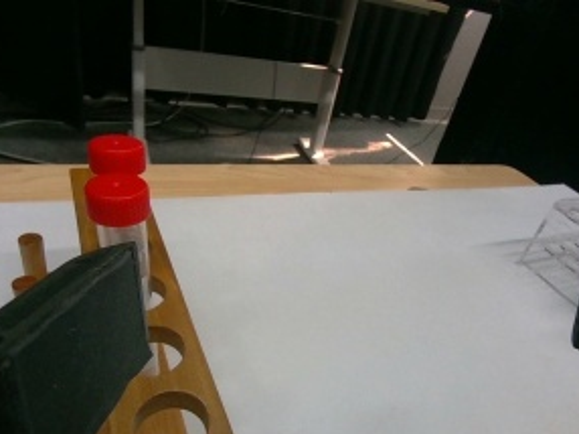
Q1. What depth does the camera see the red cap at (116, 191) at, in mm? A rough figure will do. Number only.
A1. 147

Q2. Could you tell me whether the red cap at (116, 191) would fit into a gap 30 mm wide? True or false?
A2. true

